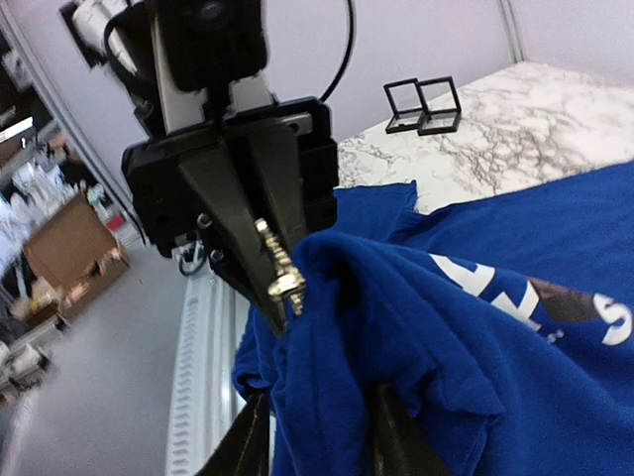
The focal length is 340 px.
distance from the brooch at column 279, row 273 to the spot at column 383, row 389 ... 42 millimeters
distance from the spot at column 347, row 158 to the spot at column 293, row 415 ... 559 millimeters
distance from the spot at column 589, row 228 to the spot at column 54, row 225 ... 947 millimeters
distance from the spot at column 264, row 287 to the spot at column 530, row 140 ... 465 millimeters
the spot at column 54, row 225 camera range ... 645 millimeters
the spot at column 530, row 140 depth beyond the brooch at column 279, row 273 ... 308 millimeters
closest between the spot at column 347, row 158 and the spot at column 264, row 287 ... the spot at column 264, row 287
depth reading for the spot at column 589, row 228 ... 252 millimeters
